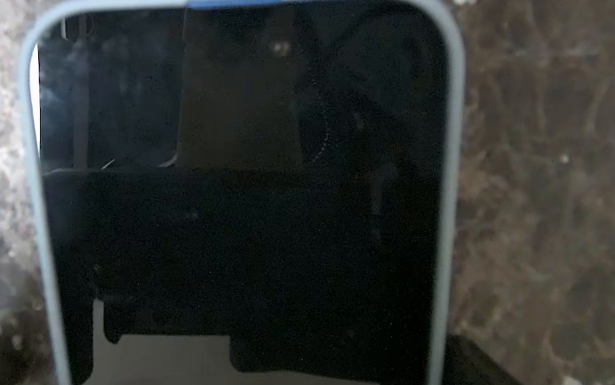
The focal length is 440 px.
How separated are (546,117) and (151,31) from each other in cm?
7.7

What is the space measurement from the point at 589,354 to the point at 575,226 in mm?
30

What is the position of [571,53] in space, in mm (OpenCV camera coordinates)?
(49, -26, 91)

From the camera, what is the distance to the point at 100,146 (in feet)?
0.25

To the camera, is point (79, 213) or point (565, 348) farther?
point (565, 348)

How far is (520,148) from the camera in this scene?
96mm

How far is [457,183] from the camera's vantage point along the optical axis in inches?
3.79

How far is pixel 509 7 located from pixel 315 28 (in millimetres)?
37

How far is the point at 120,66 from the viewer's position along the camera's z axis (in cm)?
7.2

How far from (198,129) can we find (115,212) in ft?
0.07

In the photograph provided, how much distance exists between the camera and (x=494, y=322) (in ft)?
0.36

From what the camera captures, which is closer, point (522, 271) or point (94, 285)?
point (94, 285)

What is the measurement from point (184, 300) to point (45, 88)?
0.05 m

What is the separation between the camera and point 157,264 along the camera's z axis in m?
0.09

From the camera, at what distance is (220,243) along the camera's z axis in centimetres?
8.7

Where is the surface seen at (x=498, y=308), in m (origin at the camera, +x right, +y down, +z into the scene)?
(0.039, 0.022, 0.109)

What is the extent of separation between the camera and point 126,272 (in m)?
0.09

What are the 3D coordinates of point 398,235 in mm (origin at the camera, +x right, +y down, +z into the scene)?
(17, 7, 93)

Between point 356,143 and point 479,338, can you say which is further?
point 479,338

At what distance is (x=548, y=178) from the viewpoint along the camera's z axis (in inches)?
3.92
